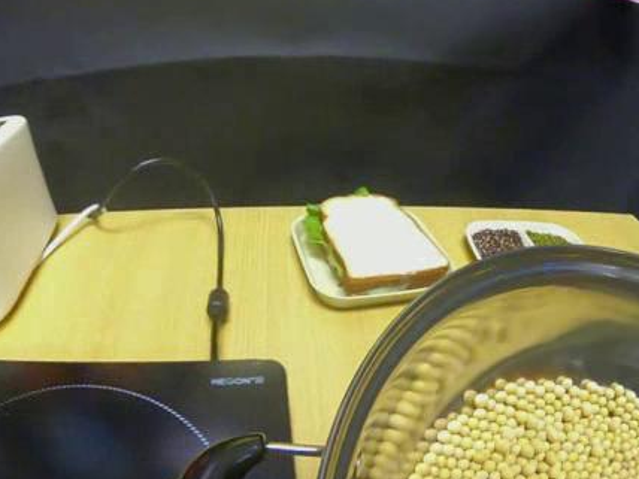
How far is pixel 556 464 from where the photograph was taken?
0.166m

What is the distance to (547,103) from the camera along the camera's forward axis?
61.1 cm

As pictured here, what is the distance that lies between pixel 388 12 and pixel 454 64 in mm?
113

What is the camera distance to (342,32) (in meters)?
0.520

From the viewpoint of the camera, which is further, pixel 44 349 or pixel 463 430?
pixel 44 349

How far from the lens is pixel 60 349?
32.5 centimetres

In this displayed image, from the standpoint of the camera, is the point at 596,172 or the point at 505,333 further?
the point at 596,172

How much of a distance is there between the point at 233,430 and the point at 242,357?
10.5 centimetres

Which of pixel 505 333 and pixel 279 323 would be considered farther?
pixel 279 323

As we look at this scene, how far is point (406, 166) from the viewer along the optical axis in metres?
0.631

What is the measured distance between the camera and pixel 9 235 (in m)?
0.357

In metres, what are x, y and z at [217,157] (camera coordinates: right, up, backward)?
(-0.125, 0.118, -0.577)

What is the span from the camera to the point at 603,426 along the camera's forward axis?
182 millimetres

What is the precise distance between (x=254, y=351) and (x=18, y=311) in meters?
0.219

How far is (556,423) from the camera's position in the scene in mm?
184

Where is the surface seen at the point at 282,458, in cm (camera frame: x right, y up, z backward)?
(-1.8, -13.3, -23.0)

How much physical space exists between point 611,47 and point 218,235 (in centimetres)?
63.8
